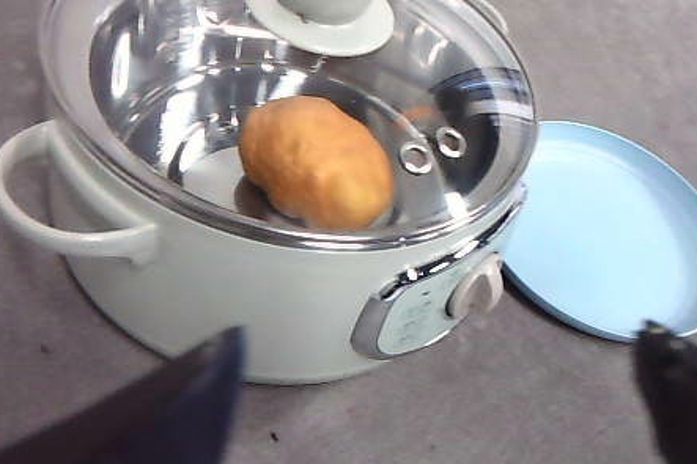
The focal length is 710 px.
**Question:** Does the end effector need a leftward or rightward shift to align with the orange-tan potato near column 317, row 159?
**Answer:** I'd say left.

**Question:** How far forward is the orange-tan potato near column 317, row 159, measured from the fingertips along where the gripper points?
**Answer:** 9.2 inches forward.

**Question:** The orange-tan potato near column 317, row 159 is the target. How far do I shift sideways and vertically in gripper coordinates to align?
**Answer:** Move the gripper 2.5 inches left and 1.4 inches down.

